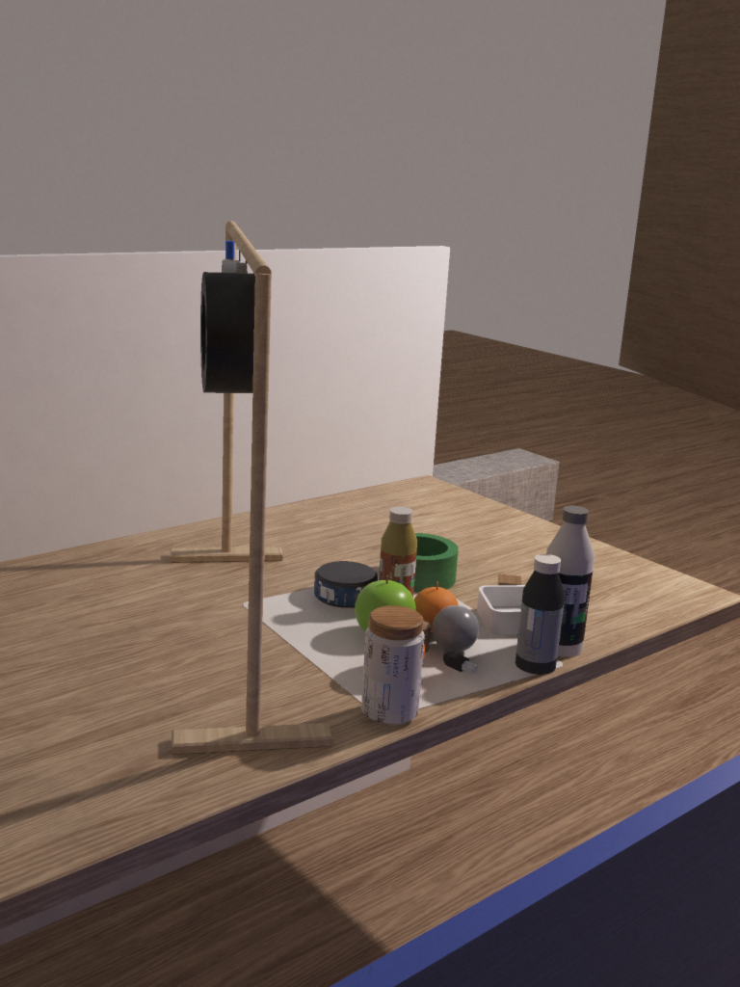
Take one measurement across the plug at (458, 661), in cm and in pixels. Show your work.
Physical span ≈ 4.4 cm
Edge pixels: (443, 654), (476, 671)
Span in pixels = √((476 - 443)² + (671 - 654)²) = 37 px
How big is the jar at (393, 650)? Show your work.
Physical span ≈ 12.4 cm
Edge pixels: (388, 725), (397, 606)
Span in pixels = √((397 - 388)² + (725 - 606)²) = 119 px
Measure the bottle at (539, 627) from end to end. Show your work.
Physical span ≈ 14.2 cm
Edge pixels: (534, 673), (548, 554)
Span in pixels = √((548 - 534)² + (673 - 554)²) = 120 px
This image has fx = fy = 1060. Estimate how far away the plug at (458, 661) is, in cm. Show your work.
Depth = focal length · physical span / span in pixels = 1060 · 4.4 / 37 = 126.1 cm
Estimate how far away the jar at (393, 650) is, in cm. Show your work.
Depth = focal length · physical span / span in pixels = 1060 · 12.4 / 119 = 110.5 cm
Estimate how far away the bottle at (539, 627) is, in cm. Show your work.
Depth = focal length · physical span / span in pixels = 1060 · 14.2 / 120 = 125.4 cm
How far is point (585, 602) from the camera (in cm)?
127.6
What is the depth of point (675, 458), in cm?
458.8
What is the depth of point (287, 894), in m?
1.80
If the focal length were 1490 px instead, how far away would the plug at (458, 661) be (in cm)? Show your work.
Depth = focal length · physical span / span in pixels = 1490 · 4.4 / 37 = 177.2 cm
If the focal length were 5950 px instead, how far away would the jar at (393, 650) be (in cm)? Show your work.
Depth = focal length · physical span / span in pixels = 5950 · 12.4 / 119 = 620.0 cm
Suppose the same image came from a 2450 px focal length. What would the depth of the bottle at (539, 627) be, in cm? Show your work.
Depth = focal length · physical span / span in pixels = 2450 · 14.2 / 120 = 289.9 cm
